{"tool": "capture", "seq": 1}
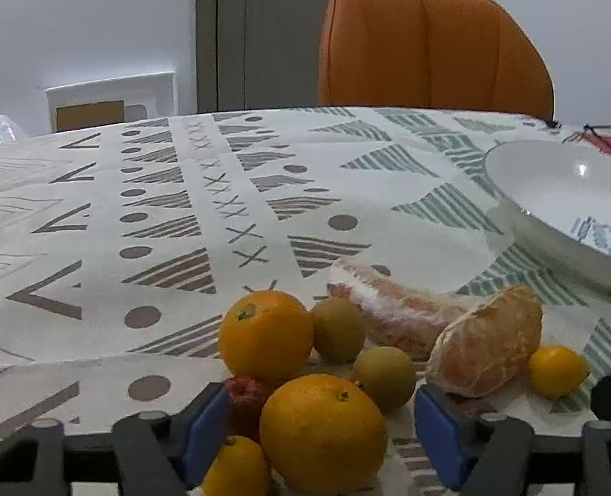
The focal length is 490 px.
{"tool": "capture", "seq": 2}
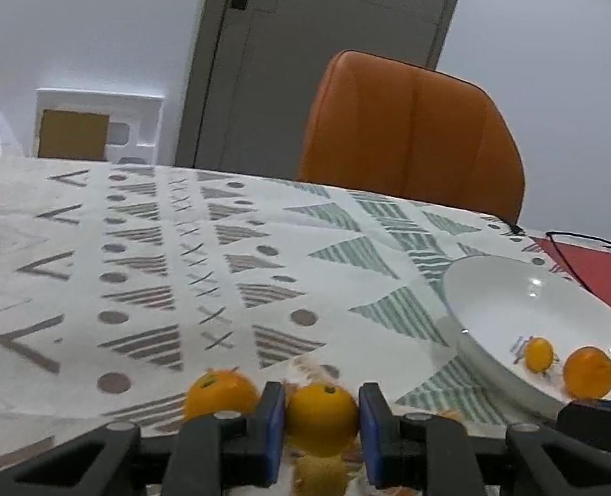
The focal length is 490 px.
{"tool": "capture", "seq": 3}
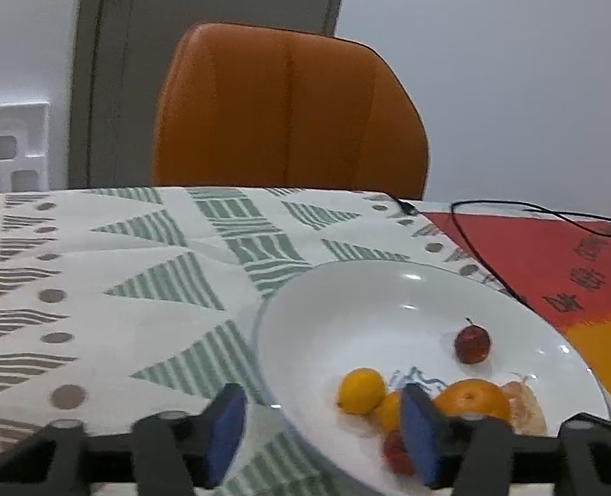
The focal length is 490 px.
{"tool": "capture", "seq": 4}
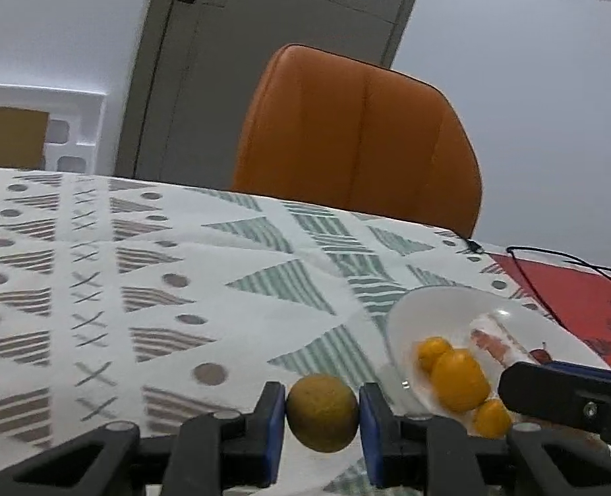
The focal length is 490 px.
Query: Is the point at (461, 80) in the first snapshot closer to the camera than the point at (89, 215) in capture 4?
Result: No
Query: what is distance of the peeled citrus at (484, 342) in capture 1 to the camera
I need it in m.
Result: 0.189
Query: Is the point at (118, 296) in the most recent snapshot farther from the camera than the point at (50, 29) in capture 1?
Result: No
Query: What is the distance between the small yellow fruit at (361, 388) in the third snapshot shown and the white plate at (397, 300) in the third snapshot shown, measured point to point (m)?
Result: 0.097
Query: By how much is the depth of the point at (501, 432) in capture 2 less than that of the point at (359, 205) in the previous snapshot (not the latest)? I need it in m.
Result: 0.242
